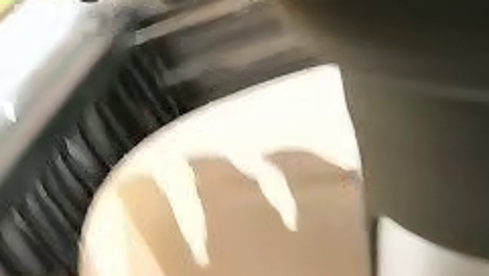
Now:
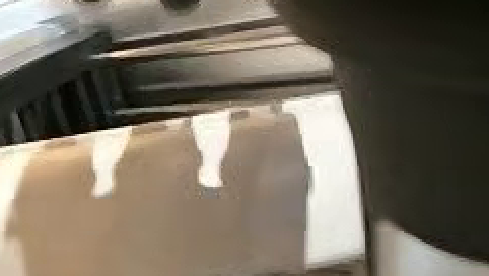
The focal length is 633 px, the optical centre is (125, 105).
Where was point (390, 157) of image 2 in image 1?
on the gripper
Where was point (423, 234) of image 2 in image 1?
on the gripper
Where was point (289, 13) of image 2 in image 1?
on the gripper
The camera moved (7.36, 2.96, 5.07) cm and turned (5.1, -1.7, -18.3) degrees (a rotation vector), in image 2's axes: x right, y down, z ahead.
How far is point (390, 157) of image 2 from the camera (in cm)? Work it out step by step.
Same point in image 1: it moves with the camera, so can't triangulate
Depth by eye ≈ 6.1 cm
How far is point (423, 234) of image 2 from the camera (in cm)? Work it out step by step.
Same point in image 1: it moves with the camera, so can't triangulate
Depth by eye ≈ 6.2 cm
